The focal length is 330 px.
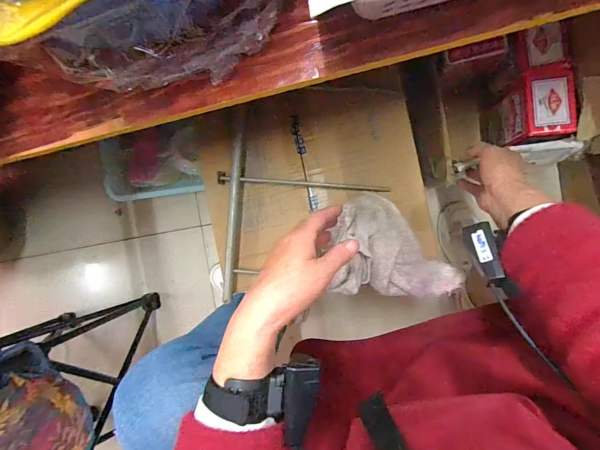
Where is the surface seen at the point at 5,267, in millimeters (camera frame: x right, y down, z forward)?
(-788, 113, 881)

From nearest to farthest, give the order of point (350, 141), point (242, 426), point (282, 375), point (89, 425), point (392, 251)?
1. point (242, 426)
2. point (282, 375)
3. point (392, 251)
4. point (350, 141)
5. point (89, 425)

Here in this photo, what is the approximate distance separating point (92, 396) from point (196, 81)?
58.6 centimetres

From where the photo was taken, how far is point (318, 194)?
0.494m

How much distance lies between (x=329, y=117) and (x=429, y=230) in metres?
0.219

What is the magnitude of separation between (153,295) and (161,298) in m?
0.021

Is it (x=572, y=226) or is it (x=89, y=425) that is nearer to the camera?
(x=572, y=226)

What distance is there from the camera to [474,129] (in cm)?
55.3

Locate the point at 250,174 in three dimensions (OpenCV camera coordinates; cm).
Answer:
(-7.6, -7.8, 50.6)

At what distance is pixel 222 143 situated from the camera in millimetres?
499

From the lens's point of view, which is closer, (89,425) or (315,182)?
(315,182)

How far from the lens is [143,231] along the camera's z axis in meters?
0.813

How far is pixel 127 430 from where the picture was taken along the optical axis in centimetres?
31.0

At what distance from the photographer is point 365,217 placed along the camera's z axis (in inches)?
18.01

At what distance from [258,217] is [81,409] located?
465 mm

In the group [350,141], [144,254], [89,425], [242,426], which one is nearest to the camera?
[242,426]

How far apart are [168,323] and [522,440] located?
75.2cm

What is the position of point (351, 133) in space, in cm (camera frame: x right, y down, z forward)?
(7.7, -13.5, 48.7)

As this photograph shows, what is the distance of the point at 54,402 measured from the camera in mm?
589

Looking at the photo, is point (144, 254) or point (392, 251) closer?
point (392, 251)

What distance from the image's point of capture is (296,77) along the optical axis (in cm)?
28.7

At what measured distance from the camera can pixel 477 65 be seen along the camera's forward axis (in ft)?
1.724

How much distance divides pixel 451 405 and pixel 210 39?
42.8cm
